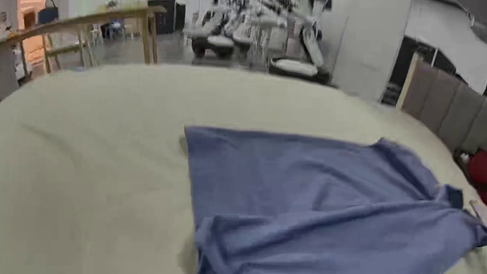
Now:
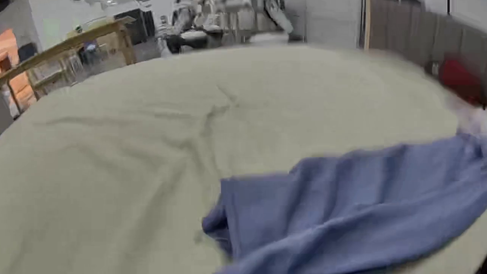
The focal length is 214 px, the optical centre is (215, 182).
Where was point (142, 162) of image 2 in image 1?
out of view
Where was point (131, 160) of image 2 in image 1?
[98, 263]
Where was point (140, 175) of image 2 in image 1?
out of view
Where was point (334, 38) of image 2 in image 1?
[359, 82]
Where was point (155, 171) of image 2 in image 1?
out of view
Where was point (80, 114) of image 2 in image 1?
[64, 124]
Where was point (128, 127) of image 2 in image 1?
[107, 186]
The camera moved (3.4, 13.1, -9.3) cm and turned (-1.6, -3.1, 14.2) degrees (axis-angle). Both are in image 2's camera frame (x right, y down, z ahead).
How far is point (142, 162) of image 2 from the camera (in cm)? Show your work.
Match in image 1: out of view, so can't triangulate
Estimated depth ≈ 27.4 cm
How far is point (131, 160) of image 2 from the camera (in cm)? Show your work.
Match in image 1: (98, 263)
Lens distortion: too large to triangulate
Estimated depth ≈ 28.4 cm
